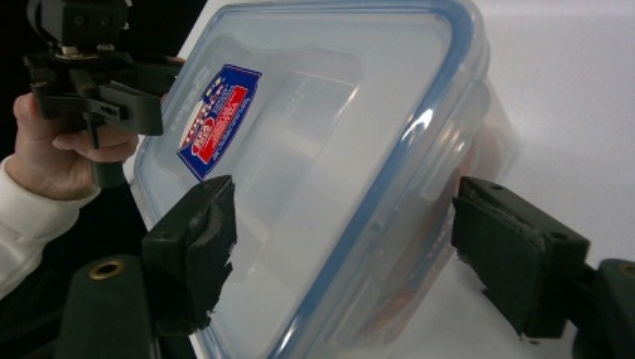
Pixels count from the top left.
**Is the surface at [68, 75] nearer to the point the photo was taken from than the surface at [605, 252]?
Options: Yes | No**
No

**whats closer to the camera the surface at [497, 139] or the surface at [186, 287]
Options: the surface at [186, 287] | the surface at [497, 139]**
the surface at [186, 287]

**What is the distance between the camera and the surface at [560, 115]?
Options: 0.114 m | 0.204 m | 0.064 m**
0.114 m

